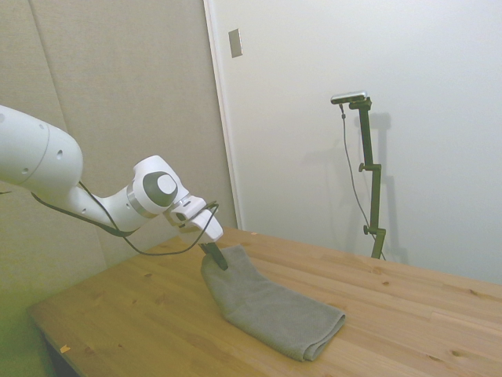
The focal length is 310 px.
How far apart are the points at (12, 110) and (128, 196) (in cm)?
26.7
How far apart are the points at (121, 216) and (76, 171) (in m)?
0.184
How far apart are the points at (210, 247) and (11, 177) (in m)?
0.459
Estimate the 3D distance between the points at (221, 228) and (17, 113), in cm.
44.6
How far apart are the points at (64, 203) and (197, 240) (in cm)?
32.9
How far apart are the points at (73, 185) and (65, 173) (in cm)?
4.0
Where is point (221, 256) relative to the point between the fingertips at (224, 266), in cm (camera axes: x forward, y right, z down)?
-1.4, -0.7, -3.0
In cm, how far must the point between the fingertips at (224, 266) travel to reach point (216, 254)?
4.8
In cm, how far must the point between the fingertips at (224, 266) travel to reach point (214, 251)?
5.8
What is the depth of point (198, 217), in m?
0.729
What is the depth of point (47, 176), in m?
0.482
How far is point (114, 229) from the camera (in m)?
0.694
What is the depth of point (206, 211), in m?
0.742
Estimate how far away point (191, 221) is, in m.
0.734
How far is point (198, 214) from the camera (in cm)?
73.7
